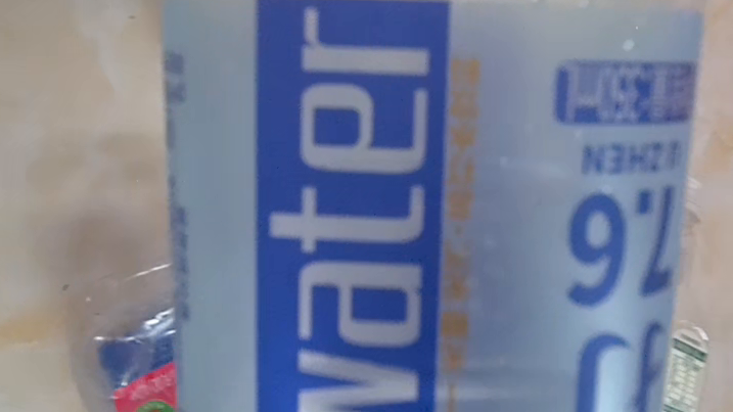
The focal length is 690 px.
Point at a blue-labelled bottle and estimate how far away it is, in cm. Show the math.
Pixel: (416, 396)
Opposite edges: (175, 256), (677, 256)
Size in the image = 677 - 175 = 502 px
Actual size ≈ 4.6 cm
Distance from the camera = focal length · actual size / size in the image = 690 · 4.6 / 502 = 6.3 cm
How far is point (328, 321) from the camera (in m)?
0.06
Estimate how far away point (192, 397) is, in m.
0.06
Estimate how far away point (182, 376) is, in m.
0.07
